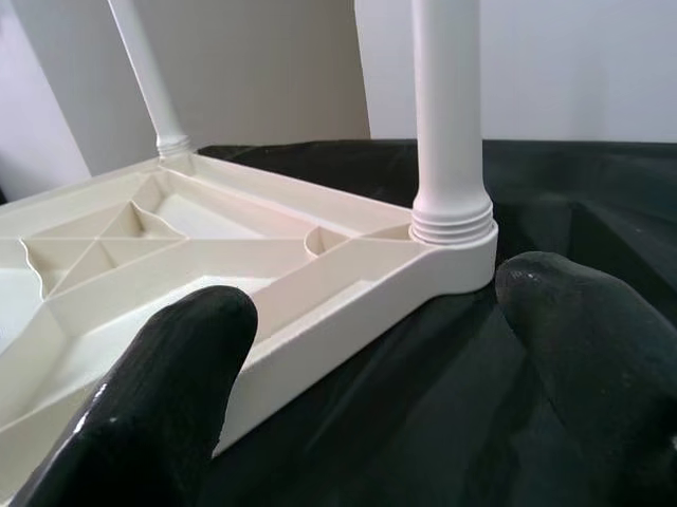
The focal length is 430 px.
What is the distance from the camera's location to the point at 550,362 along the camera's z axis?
81mm

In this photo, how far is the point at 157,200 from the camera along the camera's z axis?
0.456 m

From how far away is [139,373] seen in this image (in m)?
0.064

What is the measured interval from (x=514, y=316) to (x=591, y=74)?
386 millimetres

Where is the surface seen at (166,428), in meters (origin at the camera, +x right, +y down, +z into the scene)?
(-0.025, 0.026, 0.063)

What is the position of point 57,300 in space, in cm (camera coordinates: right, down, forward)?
(-14.8, 2.8, 22.6)

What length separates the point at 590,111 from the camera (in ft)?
1.266

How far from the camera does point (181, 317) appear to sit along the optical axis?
7.6cm

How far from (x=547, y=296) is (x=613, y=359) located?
16 millimetres

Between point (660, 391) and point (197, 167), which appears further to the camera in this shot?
point (197, 167)

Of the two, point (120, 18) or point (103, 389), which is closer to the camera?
point (103, 389)

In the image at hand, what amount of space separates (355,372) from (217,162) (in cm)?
31.8

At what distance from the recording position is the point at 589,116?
386mm

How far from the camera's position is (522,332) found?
9.1 cm

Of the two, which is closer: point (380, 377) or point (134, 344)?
point (134, 344)

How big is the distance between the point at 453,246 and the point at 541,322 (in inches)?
5.34

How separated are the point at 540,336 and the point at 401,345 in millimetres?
122

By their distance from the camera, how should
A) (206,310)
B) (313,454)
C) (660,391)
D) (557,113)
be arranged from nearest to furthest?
(660,391) → (206,310) → (313,454) → (557,113)

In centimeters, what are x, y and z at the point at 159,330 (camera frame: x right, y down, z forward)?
(-3.0, 1.4, 7.3)

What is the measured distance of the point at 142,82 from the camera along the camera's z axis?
0.462 meters

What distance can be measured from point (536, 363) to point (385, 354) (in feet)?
0.379

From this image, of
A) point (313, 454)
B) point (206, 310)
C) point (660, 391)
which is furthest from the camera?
point (313, 454)

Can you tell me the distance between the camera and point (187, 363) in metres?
0.069
